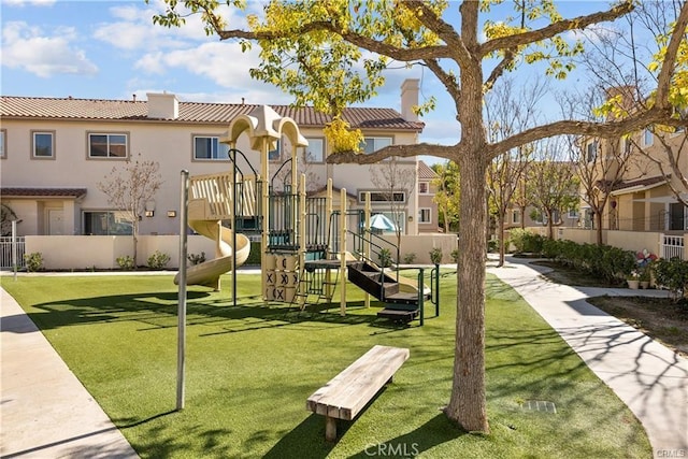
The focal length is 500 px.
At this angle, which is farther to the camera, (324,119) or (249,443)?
(324,119)

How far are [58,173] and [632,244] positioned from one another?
84.8 feet

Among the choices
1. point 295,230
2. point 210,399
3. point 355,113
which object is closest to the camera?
point 210,399

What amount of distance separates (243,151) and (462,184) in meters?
23.0

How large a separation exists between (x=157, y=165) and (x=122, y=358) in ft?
63.9

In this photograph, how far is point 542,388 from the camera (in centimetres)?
630

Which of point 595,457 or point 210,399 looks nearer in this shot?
point 595,457

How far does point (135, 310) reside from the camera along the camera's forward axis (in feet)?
39.4

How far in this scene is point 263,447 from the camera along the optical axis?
4582 millimetres

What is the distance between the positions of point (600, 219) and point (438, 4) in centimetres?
1707

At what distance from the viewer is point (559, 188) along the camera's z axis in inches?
1224

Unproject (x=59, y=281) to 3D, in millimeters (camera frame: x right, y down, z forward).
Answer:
(-9675, 1756, 17141)

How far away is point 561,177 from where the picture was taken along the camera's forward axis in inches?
1216

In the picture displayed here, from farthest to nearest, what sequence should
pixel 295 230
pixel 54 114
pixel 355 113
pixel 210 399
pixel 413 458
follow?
pixel 355 113 → pixel 54 114 → pixel 295 230 → pixel 210 399 → pixel 413 458

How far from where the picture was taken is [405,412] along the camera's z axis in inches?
213

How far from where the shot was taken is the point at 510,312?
11.6 m

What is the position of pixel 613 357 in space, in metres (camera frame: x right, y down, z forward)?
(4.17, 1.98, 7.80)

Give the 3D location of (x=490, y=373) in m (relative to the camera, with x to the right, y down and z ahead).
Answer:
(2.00, 1.96, 6.86)

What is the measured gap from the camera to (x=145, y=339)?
350 inches

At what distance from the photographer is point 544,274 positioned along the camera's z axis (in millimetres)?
19906

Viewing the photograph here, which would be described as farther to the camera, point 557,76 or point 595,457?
point 557,76

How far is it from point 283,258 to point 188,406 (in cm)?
662

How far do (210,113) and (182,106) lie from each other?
2226 millimetres
